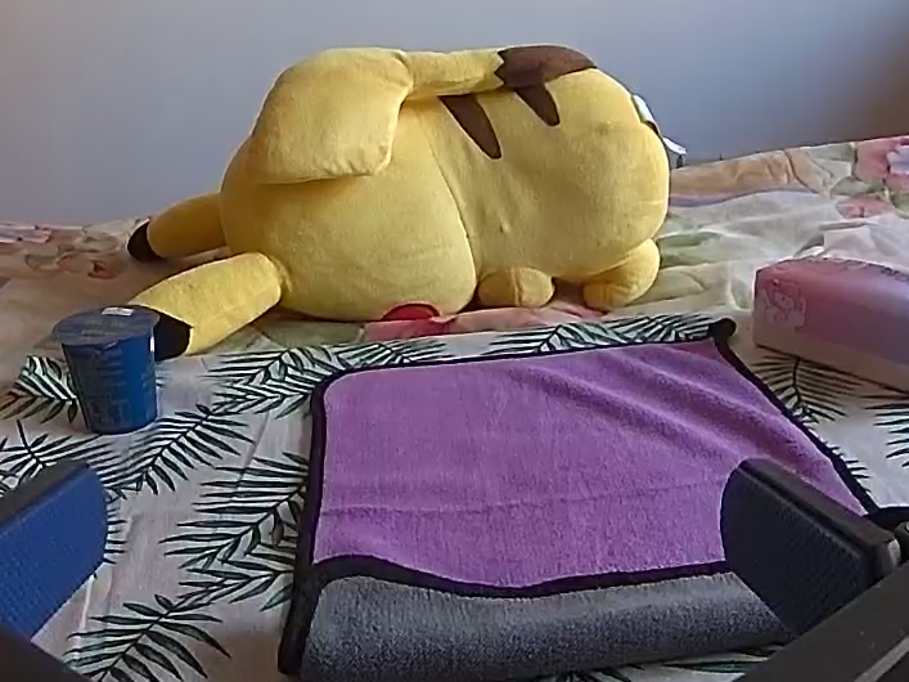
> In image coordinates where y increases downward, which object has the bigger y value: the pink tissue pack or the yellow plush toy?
the pink tissue pack
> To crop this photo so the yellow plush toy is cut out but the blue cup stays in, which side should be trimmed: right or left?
right
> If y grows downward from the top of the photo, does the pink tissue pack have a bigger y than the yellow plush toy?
yes
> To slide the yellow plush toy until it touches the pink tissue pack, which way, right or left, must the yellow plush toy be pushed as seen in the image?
right
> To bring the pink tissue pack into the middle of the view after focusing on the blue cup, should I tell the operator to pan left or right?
right
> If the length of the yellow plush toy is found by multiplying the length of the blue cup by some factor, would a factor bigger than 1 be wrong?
no
